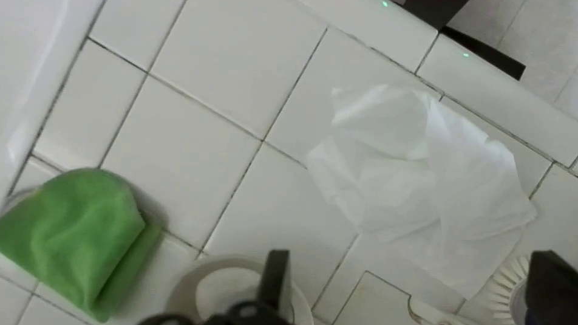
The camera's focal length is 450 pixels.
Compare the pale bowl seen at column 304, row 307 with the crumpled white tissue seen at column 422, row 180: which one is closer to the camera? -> The crumpled white tissue, by the look of it.
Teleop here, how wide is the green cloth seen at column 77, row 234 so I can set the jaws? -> That'd be about 11.5 centimetres.
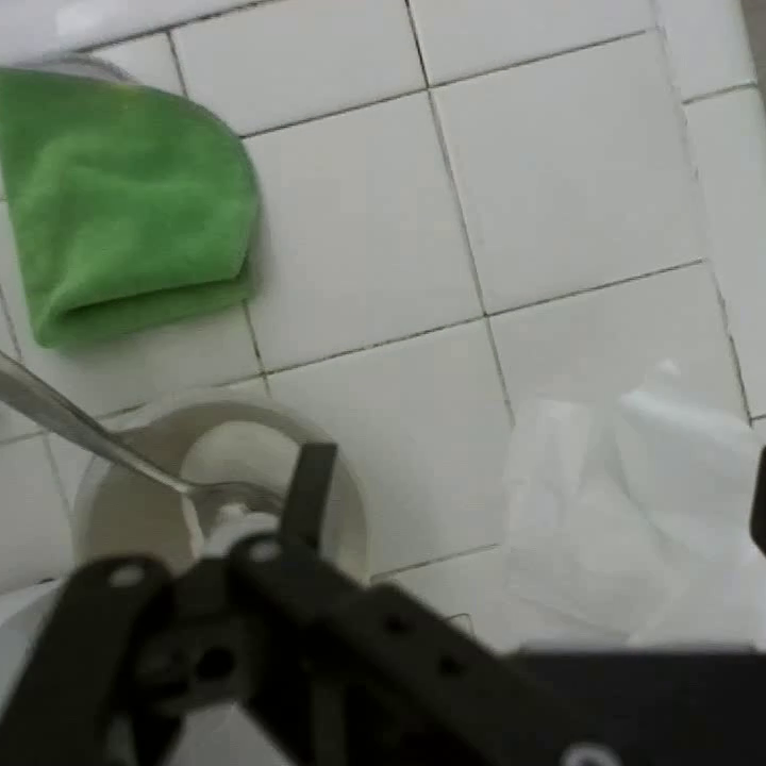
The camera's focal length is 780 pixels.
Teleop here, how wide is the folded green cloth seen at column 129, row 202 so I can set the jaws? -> That'd be about 11.2 centimetres.
